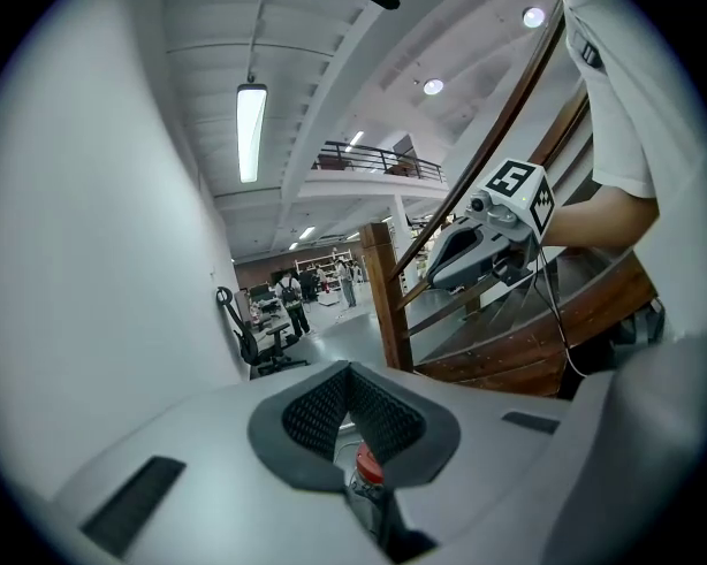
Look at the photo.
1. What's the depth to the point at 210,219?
approximately 170.0 cm
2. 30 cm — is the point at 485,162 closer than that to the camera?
no
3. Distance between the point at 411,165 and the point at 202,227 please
approximately 525.6 cm
